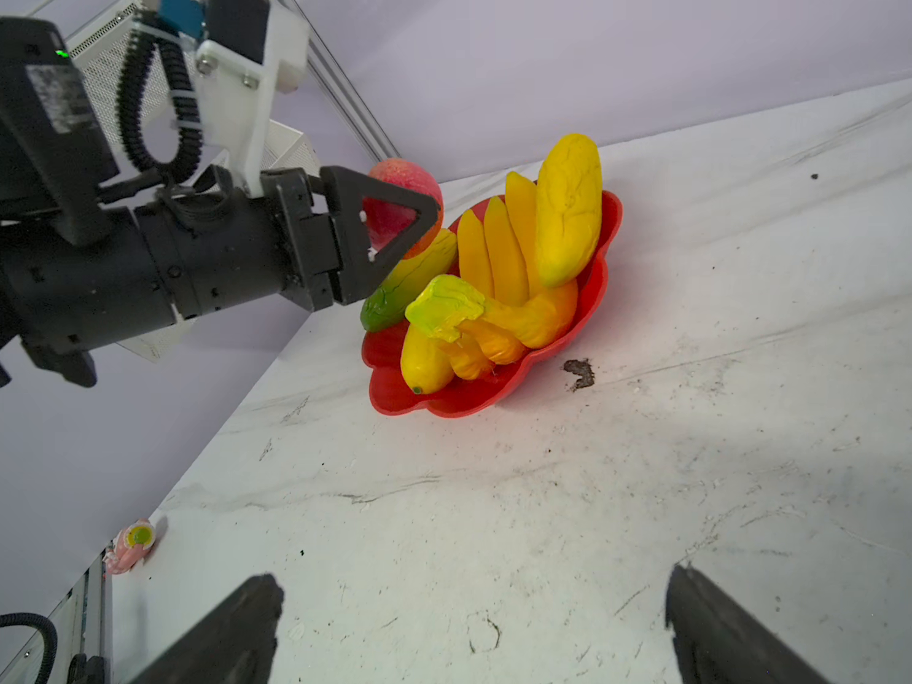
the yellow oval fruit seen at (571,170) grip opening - 45 millimeters
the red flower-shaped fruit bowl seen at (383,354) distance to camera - 388 millimeters
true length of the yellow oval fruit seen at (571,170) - 111 millimeters
